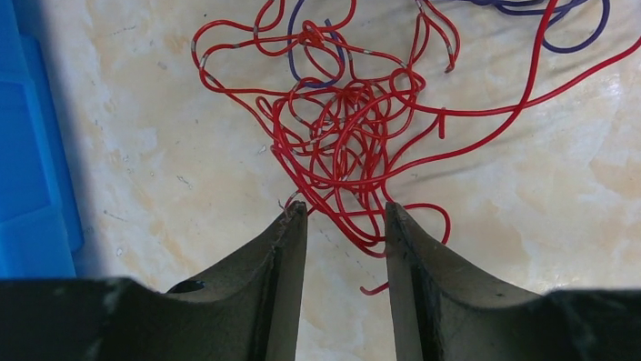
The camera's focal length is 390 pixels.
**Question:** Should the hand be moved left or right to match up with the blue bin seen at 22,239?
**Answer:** Left

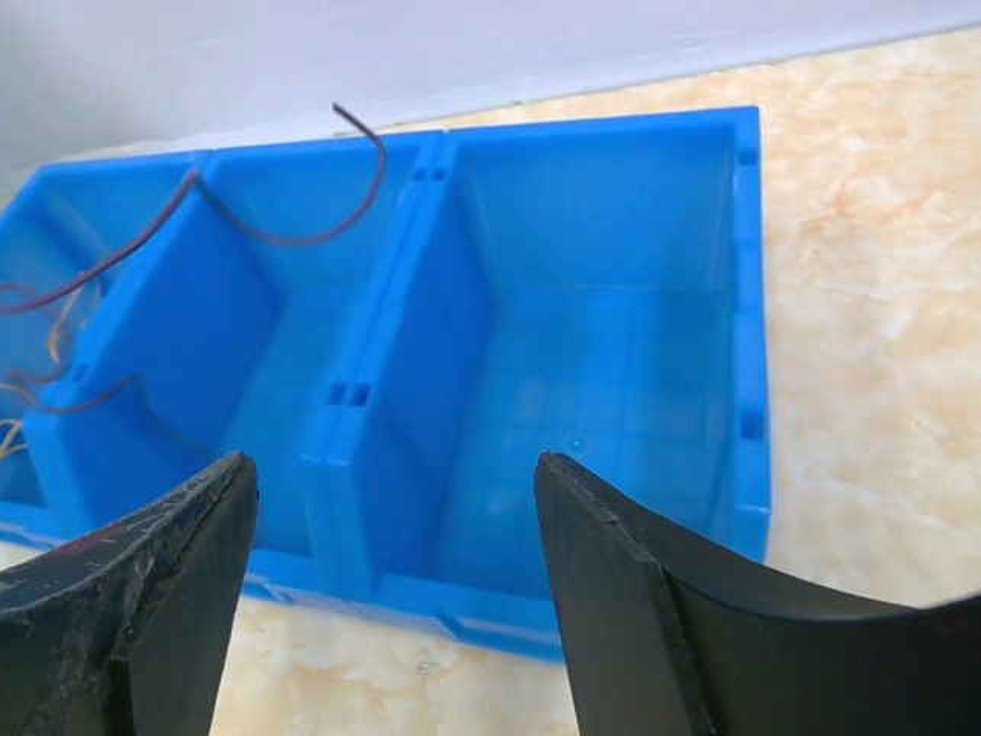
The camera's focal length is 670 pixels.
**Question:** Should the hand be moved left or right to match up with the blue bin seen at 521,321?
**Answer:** Right

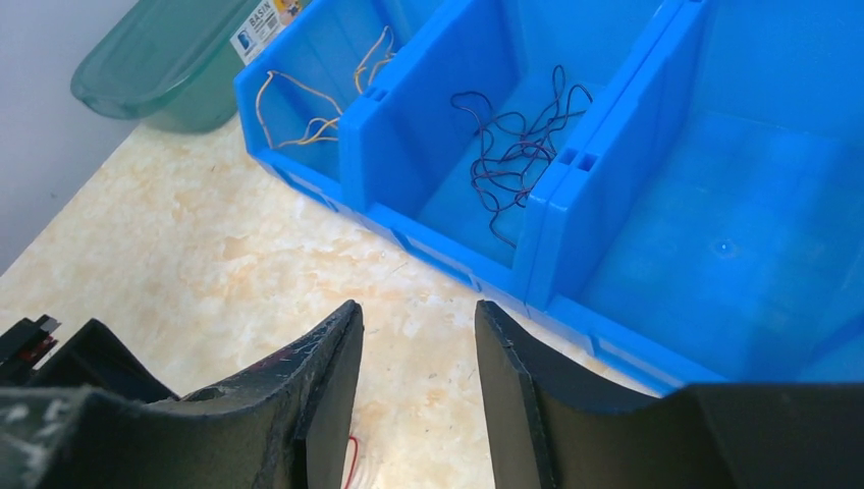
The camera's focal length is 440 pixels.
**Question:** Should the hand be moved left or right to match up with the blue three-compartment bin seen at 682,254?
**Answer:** Right

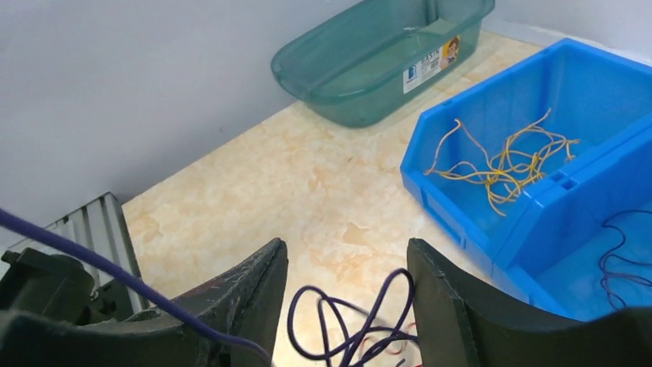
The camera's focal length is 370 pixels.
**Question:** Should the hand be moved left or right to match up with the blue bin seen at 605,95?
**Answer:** Right

